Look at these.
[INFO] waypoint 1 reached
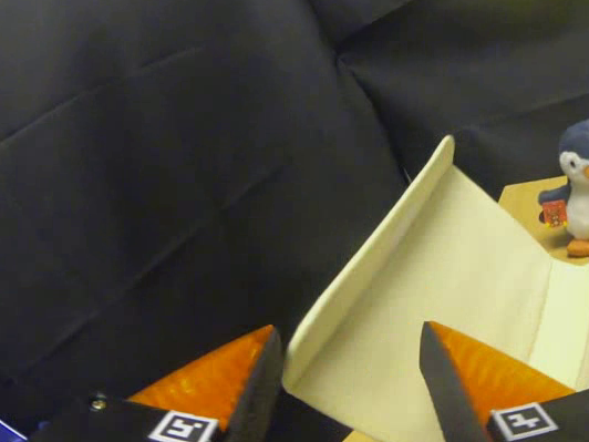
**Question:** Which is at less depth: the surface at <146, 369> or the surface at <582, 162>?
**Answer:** surface at <582, 162>

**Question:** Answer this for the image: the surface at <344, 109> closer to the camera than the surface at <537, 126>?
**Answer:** no

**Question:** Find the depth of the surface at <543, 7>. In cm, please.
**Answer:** 49

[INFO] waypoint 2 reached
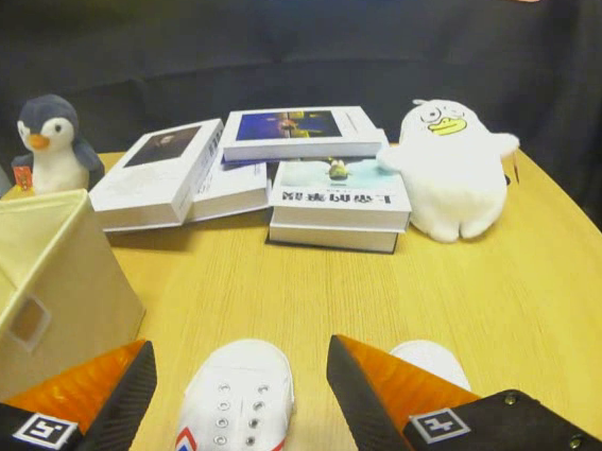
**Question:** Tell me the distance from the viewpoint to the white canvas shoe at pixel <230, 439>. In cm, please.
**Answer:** 19

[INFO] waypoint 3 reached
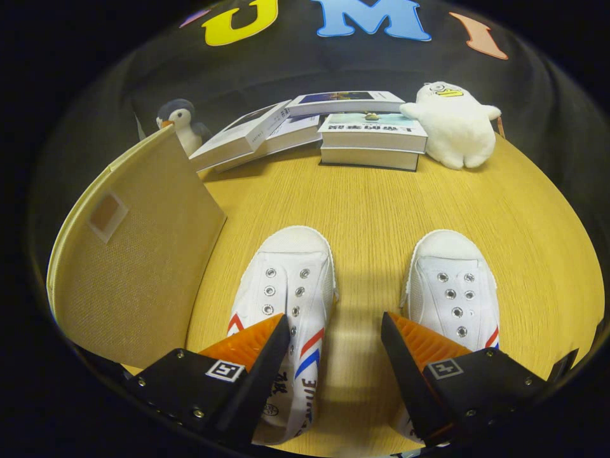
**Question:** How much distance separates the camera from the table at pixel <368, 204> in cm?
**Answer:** 26

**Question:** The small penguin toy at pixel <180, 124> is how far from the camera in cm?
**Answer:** 36

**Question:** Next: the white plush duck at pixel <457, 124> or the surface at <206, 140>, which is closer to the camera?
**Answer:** white plush duck at pixel <457, 124>

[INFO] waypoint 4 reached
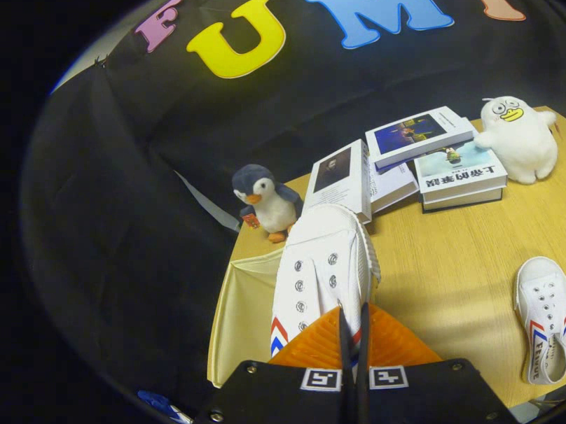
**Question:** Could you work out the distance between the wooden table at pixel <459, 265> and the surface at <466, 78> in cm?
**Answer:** 64

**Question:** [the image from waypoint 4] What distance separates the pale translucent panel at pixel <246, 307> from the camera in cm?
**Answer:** 37

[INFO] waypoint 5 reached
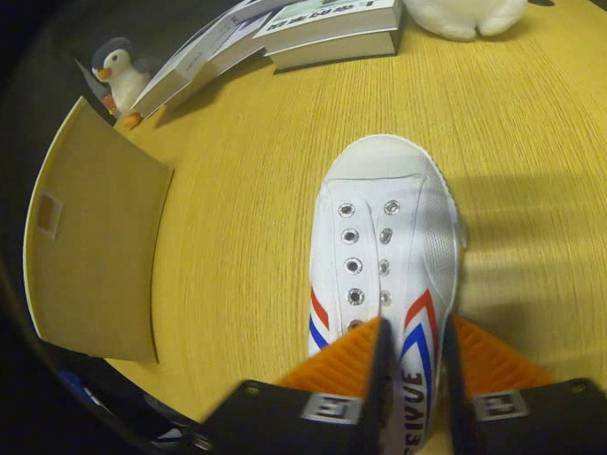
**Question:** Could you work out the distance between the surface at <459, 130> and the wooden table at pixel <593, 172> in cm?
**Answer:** 12

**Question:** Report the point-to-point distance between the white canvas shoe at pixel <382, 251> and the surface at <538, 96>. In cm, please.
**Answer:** 22

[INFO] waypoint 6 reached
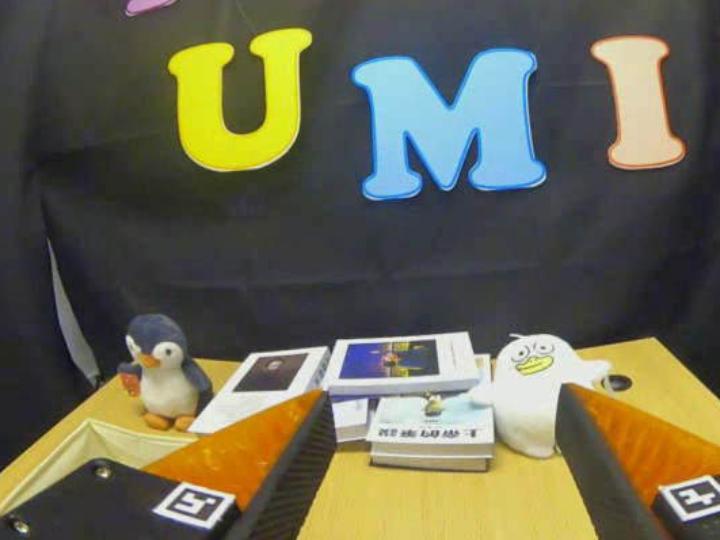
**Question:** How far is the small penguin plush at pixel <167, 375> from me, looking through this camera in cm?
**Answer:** 67

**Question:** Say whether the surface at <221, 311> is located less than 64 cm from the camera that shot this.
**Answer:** no

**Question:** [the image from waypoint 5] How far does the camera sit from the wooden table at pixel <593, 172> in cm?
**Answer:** 13

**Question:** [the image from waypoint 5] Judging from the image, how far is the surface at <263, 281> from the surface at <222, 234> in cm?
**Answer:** 7

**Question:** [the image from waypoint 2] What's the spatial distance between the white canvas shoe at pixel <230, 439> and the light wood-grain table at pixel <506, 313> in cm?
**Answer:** 32

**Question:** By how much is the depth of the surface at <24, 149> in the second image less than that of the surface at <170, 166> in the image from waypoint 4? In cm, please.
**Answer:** 24

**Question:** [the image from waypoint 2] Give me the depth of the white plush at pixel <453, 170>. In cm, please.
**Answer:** 39

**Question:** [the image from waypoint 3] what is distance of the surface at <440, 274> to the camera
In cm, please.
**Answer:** 13

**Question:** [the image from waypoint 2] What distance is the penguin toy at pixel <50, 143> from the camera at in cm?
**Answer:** 41

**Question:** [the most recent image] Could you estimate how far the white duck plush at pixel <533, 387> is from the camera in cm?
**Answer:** 54

